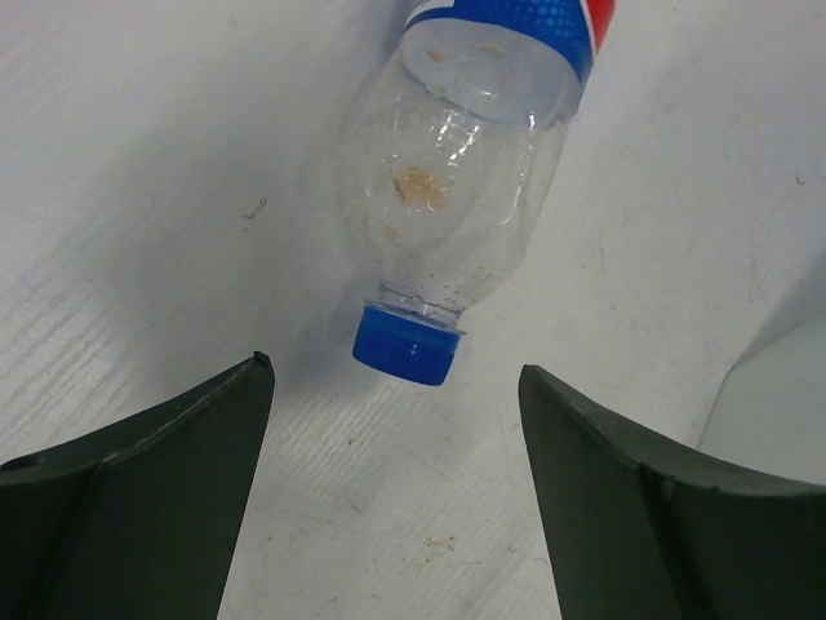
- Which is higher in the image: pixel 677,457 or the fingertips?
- In the image, the fingertips appear higher than pixel 677,457.
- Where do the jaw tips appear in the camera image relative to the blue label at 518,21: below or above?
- The jaw tips appear below the blue label at 518,21 in the camera image.
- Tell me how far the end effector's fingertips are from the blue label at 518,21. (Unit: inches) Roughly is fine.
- 4 in from the fingertips.
